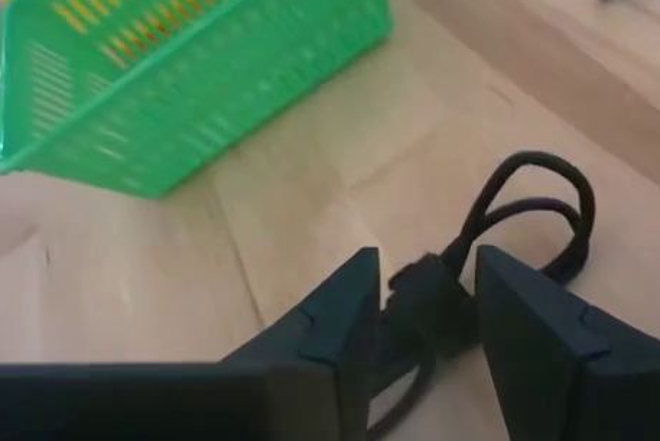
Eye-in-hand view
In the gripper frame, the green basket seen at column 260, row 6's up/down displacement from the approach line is 5.6 centimetres up.
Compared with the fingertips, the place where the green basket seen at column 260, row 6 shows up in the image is higher.
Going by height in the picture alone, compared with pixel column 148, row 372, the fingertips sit higher.
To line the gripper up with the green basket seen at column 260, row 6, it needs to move 5.0 centimetres to the left.
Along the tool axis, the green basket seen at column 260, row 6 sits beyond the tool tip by 6.0 centimetres.
